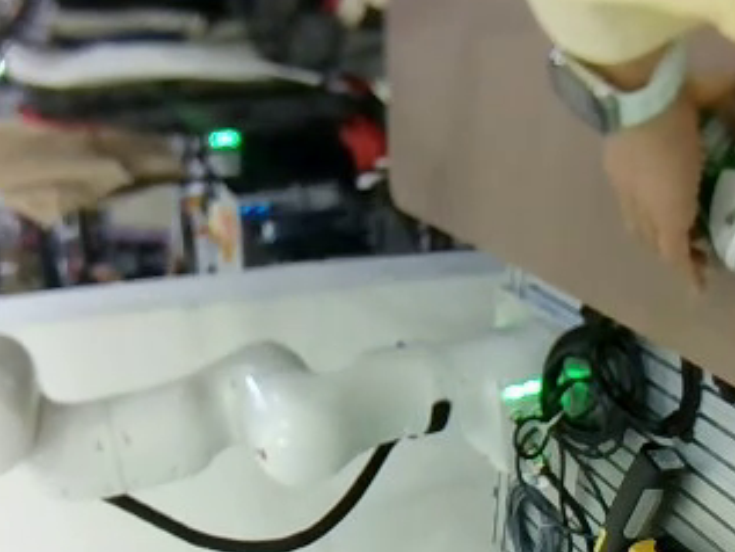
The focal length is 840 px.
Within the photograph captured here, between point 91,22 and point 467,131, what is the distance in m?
1.089

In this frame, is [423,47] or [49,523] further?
[49,523]

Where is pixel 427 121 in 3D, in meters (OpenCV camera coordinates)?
(0.064, -0.168, 0.906)

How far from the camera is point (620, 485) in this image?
730 millimetres

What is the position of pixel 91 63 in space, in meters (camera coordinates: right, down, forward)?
(-0.553, -0.431, 1.604)

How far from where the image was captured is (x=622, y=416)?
0.772 meters

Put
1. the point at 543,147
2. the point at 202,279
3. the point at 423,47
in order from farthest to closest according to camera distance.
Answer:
the point at 202,279, the point at 423,47, the point at 543,147

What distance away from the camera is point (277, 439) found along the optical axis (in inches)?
31.57

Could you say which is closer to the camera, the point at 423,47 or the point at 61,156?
the point at 423,47

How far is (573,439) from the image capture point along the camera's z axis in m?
0.801

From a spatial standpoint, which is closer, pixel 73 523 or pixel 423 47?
pixel 423 47

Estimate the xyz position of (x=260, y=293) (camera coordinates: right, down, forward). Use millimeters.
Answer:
(-196, 31, 1537)

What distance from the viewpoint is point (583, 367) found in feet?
2.679

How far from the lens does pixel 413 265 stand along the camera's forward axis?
162.9cm

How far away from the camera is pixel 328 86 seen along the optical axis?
1635 mm

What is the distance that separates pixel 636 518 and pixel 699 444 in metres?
0.089

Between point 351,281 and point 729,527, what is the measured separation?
98.7 centimetres

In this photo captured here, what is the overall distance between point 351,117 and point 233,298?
1.459 ft

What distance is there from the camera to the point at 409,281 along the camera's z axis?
5.256 feet

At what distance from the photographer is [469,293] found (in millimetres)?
1635

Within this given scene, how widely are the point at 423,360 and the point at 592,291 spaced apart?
0.264 metres

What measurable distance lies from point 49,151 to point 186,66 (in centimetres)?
31.7

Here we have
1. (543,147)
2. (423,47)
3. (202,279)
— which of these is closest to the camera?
(543,147)
